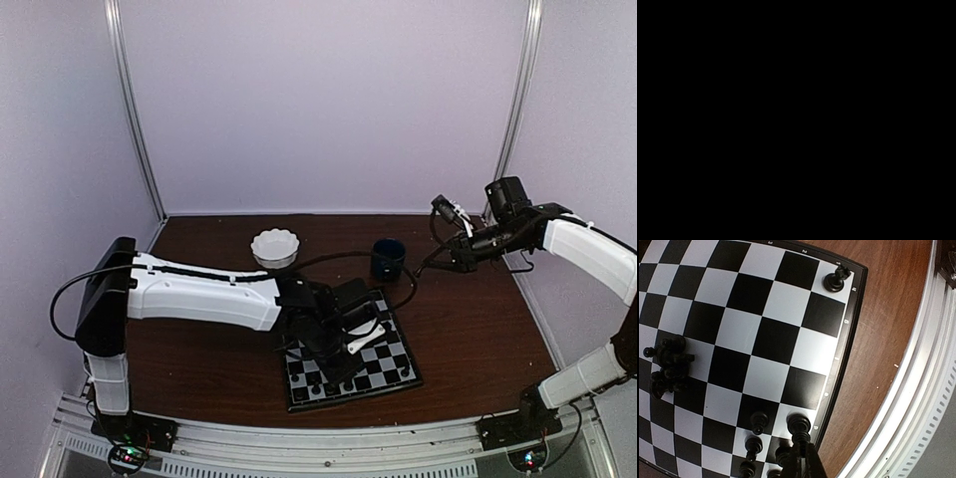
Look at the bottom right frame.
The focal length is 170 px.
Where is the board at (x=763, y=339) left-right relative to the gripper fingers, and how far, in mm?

Left 31 mm

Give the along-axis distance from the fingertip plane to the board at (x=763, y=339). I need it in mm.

59 mm

